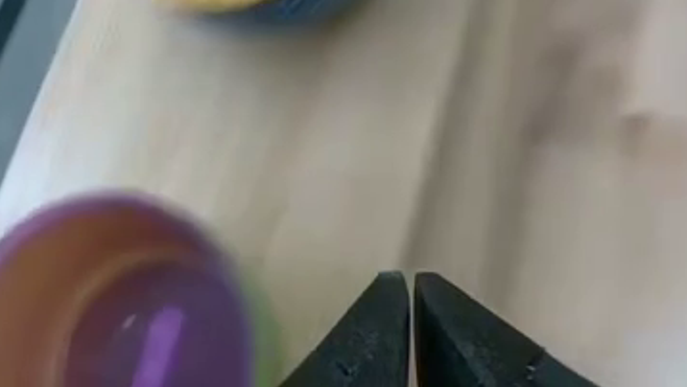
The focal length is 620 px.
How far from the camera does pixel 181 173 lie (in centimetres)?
27.2

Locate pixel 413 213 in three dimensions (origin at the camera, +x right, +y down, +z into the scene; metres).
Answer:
(0.028, 0.008, 0.245)

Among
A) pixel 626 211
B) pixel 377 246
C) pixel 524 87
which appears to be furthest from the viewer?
pixel 524 87

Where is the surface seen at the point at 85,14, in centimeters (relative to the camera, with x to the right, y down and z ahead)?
(-12.8, -8.9, 30.8)

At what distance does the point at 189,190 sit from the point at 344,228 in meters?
0.072

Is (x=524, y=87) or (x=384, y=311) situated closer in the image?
(x=384, y=311)

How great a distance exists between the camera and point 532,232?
0.271 metres

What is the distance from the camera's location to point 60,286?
9.67 inches

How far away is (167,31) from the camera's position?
293 mm

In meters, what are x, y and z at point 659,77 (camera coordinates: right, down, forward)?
(0.141, -0.052, 0.274)

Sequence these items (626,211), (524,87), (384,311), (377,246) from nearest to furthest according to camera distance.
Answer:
(384,311), (377,246), (626,211), (524,87)

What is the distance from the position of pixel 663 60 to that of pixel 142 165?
0.238 metres

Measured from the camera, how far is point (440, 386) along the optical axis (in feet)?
0.270

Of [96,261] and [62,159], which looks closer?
[96,261]

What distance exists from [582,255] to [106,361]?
0.664 feet

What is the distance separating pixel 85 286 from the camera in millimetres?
252

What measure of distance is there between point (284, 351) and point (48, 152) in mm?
150

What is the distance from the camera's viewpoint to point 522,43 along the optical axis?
0.967 feet

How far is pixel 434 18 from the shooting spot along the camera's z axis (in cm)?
26.1

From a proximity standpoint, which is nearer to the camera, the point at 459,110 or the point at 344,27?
the point at 344,27

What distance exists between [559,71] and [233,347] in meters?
0.190

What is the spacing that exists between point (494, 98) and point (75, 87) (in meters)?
0.199

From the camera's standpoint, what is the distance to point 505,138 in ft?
0.934
